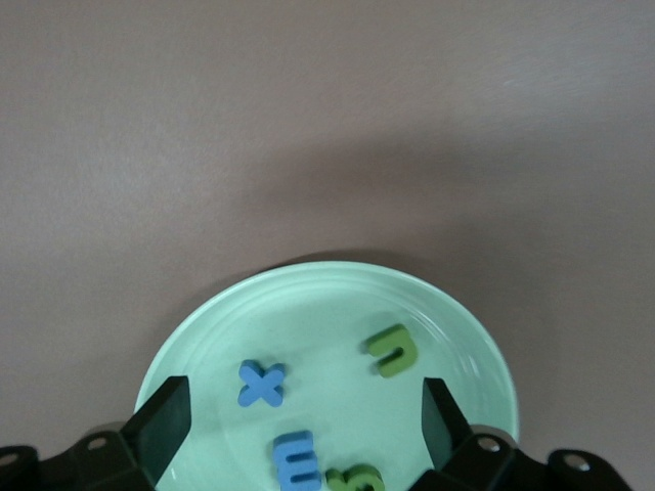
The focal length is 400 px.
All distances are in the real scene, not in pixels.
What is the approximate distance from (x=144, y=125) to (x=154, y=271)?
0.075 metres

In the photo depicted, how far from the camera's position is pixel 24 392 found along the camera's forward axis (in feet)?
0.716

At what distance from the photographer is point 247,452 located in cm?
22.9

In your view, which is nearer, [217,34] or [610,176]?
[217,34]

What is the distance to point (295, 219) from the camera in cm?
20.9

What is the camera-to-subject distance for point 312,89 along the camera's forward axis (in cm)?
19.7

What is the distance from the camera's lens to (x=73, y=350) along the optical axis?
0.215m

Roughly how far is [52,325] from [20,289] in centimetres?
2.4

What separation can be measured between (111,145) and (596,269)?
0.271 meters

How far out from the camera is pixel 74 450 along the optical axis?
0.333ft

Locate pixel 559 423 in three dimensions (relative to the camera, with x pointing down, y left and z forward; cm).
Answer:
(10.8, -14.2, 24.4)

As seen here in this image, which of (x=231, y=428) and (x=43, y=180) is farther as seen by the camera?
(x=231, y=428)

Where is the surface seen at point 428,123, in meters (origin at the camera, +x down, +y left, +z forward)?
(-0.065, -0.050, 0.204)

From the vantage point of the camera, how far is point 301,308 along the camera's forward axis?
0.213 meters

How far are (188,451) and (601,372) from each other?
248 millimetres

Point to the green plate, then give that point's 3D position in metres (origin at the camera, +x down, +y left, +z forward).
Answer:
(307, 307), at (0.031, 0.012, 0.214)

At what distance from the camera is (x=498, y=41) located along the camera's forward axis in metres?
0.198
